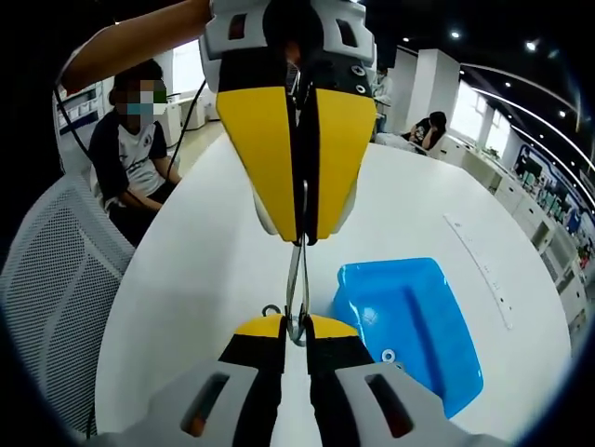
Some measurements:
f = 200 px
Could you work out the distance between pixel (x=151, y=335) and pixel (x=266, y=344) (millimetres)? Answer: 163
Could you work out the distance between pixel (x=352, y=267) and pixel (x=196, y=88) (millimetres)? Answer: 4871
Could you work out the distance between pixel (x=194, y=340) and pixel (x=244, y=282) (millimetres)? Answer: 85
